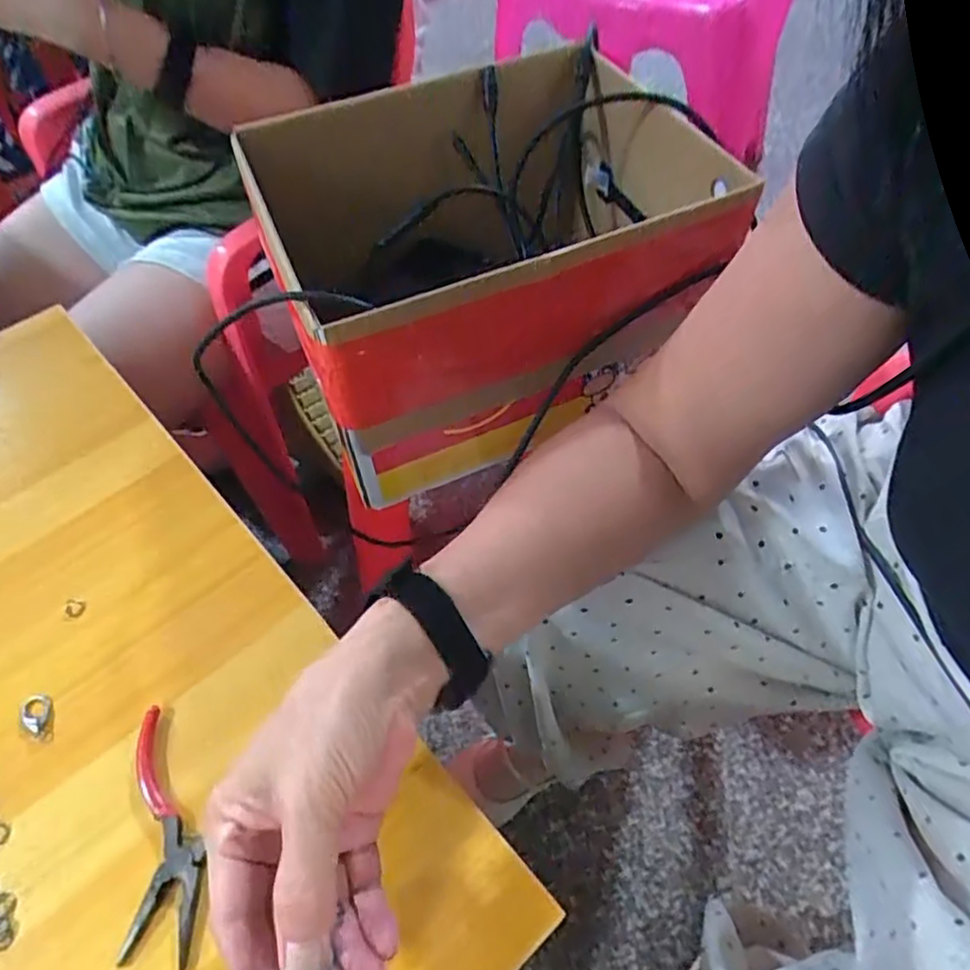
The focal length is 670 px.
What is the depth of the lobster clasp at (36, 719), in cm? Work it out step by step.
Opposite edges: (38, 694), (38, 740)
Physical size: about 2.5 cm
Size in pixels = 740 - 694 = 46 px
Distance = focal length * physical size / size in pixels = 670 * 2.5 / 46 = 36.4 cm
